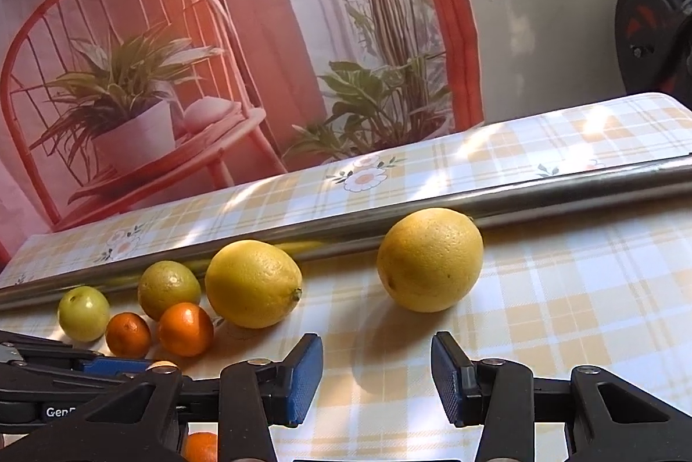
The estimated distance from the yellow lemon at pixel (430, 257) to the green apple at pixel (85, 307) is 270 mm.
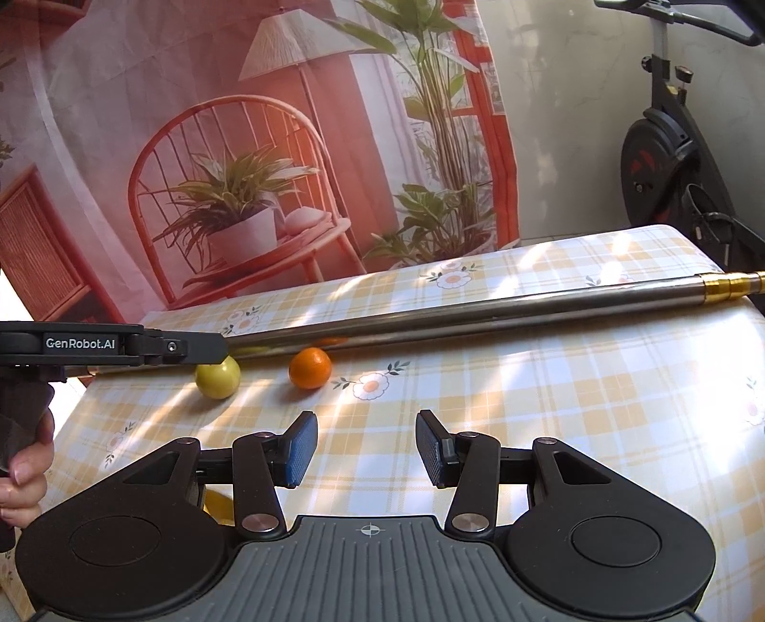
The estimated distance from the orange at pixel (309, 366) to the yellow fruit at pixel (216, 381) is 100 mm.
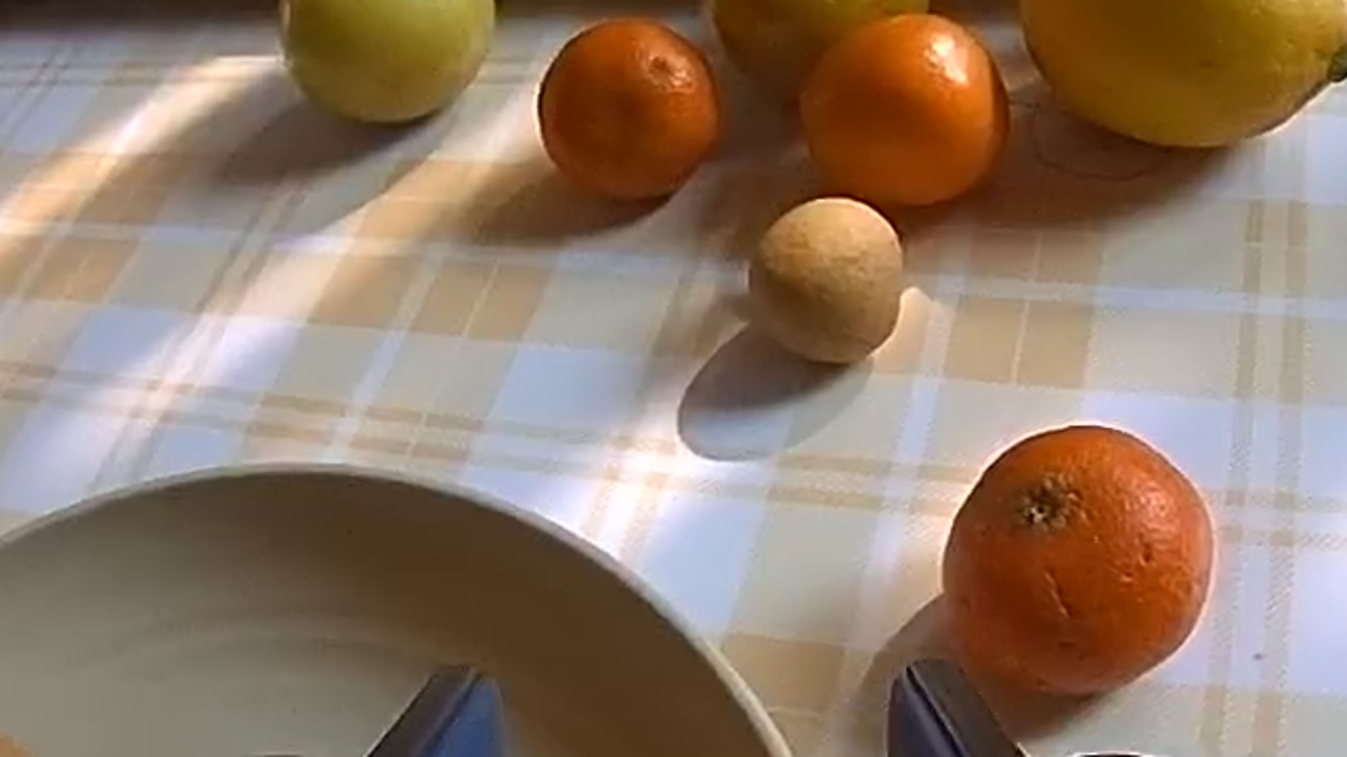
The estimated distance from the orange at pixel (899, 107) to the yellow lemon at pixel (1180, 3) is 54 mm.
